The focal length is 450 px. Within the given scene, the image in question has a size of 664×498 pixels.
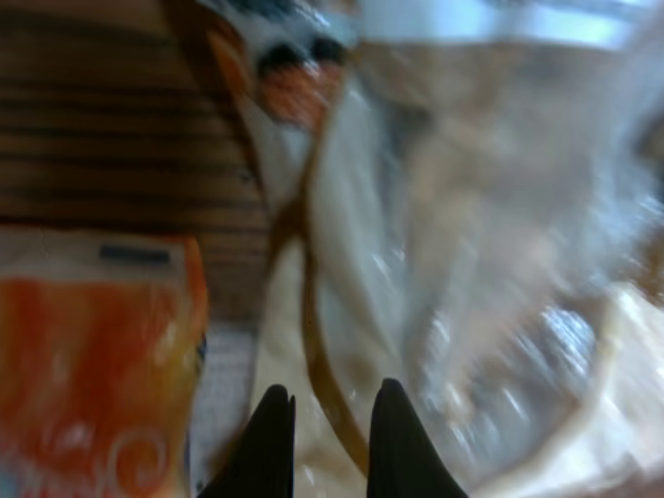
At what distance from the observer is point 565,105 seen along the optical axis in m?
0.11

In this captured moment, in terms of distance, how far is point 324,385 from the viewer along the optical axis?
119 millimetres

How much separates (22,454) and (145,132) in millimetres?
58

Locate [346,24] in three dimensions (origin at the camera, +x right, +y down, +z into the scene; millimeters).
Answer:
(3, -44, 87)

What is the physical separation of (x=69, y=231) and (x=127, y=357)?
3.1 centimetres

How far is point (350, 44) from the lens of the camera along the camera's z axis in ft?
0.29

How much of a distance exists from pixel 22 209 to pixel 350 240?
0.07 m

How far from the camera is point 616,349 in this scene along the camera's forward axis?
5.95 inches

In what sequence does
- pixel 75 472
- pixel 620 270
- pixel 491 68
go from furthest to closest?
1. pixel 620 270
2. pixel 491 68
3. pixel 75 472

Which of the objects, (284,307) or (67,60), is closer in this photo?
(67,60)

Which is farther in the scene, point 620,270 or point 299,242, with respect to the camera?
point 620,270

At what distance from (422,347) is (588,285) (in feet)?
0.18

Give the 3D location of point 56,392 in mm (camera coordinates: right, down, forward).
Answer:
(-43, 23, 69)

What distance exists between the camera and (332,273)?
4.25 inches

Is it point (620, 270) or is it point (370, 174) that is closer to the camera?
point (370, 174)

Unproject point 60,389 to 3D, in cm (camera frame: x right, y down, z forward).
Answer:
(-4.3, 2.2, 6.9)

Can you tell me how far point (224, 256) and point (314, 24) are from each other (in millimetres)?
51

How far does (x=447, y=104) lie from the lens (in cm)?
10.2

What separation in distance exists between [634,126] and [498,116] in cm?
3.6

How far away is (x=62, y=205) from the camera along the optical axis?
0.08m

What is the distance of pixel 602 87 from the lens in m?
0.11

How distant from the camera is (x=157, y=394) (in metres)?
0.08

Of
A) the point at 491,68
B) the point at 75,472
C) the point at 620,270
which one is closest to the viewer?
the point at 75,472
